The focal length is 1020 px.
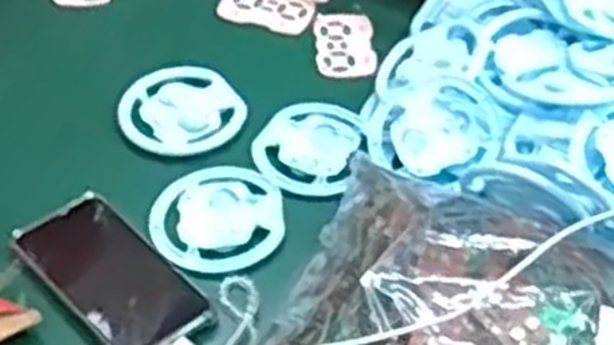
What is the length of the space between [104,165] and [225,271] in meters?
0.155

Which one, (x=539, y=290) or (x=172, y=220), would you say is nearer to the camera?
(x=539, y=290)

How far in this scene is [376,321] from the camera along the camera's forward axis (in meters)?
0.627

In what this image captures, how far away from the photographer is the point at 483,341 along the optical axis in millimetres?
627

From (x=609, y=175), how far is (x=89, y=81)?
478mm

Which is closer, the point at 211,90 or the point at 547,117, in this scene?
the point at 547,117

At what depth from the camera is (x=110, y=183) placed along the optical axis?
0.855 m

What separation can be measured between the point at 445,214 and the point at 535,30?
27.1 cm

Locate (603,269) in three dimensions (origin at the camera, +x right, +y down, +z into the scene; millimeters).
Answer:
(201, 66, 670)

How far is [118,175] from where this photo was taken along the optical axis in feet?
2.822

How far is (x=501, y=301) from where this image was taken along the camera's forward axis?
0.632 meters

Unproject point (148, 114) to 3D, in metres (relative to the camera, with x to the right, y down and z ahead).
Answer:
(-0.136, -0.050, 0.913)

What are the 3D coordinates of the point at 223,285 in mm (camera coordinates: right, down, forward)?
(-61, 84, 776)

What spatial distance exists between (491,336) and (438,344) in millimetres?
37

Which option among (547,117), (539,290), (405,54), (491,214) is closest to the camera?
(539,290)

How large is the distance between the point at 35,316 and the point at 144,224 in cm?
11.8

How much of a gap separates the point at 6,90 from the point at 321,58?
282mm

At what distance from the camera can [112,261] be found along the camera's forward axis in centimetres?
128.3

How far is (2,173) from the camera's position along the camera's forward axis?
0.868 metres

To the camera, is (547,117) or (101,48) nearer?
(547,117)

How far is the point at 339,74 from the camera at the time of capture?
96.2 cm

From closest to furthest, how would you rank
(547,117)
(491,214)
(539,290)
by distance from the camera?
(539,290) → (491,214) → (547,117)

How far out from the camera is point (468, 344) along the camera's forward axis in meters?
0.617
